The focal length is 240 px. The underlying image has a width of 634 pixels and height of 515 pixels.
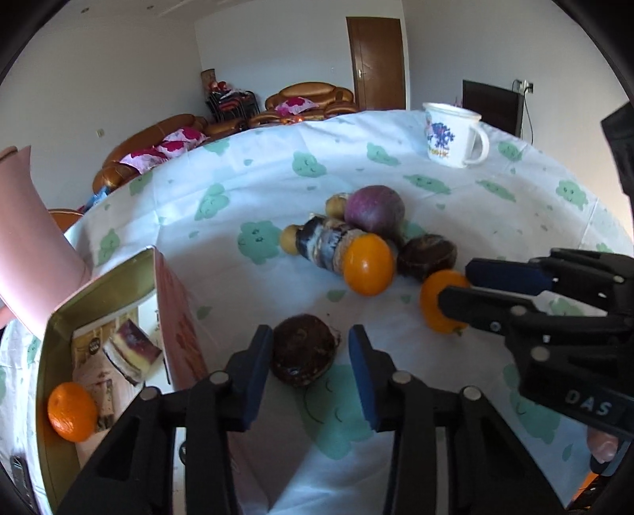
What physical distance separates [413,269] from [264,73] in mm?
4423

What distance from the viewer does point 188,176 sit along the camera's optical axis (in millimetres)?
298

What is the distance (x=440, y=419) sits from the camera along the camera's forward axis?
0.061 meters

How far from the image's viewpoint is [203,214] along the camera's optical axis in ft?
0.916

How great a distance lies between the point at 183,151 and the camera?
2.053 metres

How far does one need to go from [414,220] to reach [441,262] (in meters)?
0.084

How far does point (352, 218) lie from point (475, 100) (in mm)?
1937

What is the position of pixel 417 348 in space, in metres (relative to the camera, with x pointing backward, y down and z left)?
(-0.130, 0.046, -0.065)

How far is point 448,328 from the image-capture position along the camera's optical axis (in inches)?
4.85

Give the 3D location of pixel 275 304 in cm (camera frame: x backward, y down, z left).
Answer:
(-16.8, 2.3, 2.4)

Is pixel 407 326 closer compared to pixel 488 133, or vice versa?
pixel 407 326

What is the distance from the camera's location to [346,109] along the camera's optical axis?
2.696 meters

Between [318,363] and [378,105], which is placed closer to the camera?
[318,363]

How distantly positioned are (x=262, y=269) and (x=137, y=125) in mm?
3263

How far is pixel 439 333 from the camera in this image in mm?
134

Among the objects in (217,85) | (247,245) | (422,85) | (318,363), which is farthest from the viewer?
(217,85)

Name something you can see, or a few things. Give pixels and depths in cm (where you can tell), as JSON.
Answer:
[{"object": "open pink tin box", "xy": [99, 300]}, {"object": "dark brown round fruit", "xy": [304, 349], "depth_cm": 11.6}]

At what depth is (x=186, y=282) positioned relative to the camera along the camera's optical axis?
0.642 feet
